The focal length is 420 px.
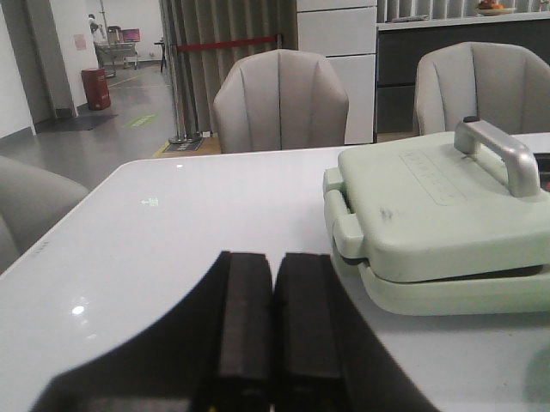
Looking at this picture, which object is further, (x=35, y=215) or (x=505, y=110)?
(x=505, y=110)

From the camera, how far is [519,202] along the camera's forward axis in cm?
35.9

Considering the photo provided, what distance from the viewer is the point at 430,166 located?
453mm

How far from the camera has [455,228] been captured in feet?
1.128

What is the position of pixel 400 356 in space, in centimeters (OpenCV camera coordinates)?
(10.3, 14.0, 35.1)

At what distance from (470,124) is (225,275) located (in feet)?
1.368

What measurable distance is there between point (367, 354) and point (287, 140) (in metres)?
1.579

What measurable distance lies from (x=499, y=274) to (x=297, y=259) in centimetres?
29.6

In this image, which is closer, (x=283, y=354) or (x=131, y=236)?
(x=283, y=354)

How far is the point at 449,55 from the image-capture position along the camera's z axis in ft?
4.360

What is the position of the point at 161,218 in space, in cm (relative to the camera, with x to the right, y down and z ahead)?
(-17.3, 4.8, 64.2)

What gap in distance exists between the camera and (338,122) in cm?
149.9

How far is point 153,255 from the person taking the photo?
539mm

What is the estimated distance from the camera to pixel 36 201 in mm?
687

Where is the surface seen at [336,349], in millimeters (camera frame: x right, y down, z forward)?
(11, 29, 76)

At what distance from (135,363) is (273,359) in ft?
0.080

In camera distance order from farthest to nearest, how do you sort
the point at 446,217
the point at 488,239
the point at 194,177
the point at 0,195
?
the point at 194,177
the point at 0,195
the point at 446,217
the point at 488,239

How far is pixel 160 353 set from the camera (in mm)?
70

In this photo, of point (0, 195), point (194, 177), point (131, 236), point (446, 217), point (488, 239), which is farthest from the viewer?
point (194, 177)

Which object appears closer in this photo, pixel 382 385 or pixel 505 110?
pixel 382 385

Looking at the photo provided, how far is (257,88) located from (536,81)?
2.989ft

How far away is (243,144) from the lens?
1.606 metres

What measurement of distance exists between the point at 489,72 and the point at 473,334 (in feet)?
3.925
